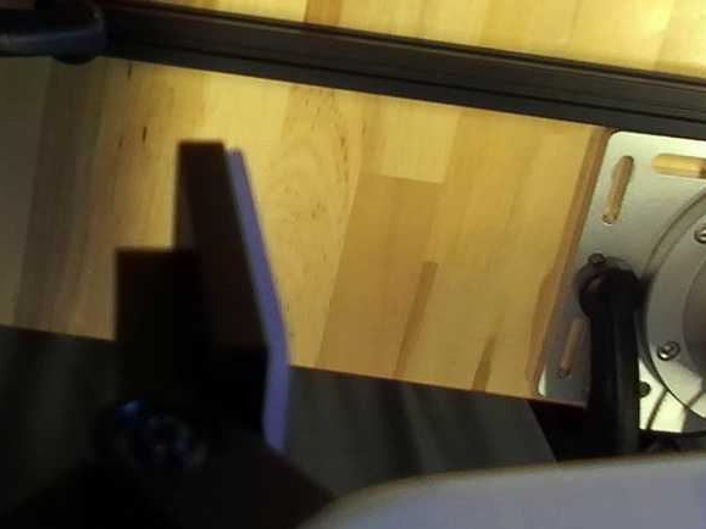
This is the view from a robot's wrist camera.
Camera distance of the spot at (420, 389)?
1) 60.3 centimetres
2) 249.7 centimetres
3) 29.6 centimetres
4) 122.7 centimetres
1)
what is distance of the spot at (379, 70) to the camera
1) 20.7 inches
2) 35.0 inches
1)
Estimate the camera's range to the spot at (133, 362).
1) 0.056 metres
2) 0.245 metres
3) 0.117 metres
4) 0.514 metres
3)
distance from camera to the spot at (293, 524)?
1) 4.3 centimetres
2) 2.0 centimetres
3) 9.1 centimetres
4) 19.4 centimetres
3)
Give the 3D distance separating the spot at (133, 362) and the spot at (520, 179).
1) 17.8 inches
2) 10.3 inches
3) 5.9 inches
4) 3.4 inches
1)
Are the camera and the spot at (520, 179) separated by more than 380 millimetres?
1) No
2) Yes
2)
